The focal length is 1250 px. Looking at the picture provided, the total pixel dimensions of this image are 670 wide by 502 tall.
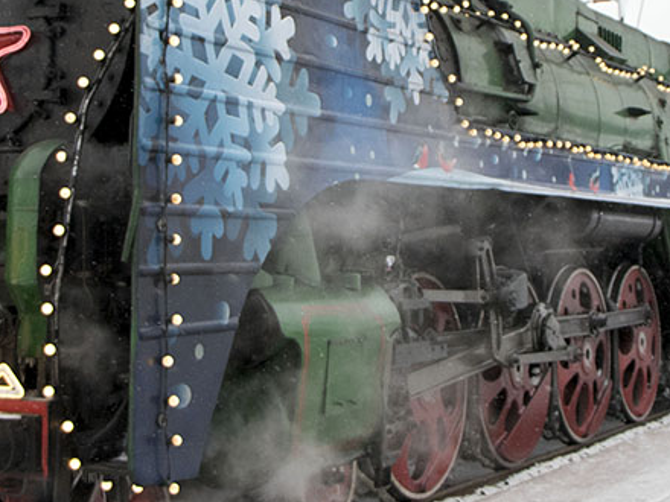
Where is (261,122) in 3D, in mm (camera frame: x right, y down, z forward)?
(-296, -520, 5014)

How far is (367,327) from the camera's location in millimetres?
5644

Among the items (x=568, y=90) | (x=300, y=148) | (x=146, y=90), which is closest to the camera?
(x=146, y=90)

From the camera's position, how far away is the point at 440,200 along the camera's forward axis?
7191mm

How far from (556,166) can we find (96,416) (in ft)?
13.3

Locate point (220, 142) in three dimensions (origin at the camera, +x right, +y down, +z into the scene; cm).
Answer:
(-44, -42, 475)

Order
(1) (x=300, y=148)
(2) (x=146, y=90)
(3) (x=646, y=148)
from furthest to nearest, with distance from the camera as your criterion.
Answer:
(3) (x=646, y=148) → (1) (x=300, y=148) → (2) (x=146, y=90)

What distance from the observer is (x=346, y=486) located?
649 centimetres

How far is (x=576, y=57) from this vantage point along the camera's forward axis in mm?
9299

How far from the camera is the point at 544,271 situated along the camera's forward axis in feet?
28.5

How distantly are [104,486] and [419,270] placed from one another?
301 centimetres

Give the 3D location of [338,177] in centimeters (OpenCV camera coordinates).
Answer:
(2, -33, 553)

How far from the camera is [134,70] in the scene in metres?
4.55

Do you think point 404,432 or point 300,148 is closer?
point 300,148

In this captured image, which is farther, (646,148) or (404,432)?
(646,148)

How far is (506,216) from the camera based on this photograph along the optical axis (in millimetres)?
7990

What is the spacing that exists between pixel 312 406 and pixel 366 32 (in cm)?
178

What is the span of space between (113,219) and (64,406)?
0.77 m

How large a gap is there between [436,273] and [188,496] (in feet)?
8.27

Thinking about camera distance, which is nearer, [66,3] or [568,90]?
[66,3]

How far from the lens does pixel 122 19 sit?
4799 mm

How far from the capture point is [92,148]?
4898 millimetres

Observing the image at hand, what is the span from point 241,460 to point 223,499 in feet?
1.71
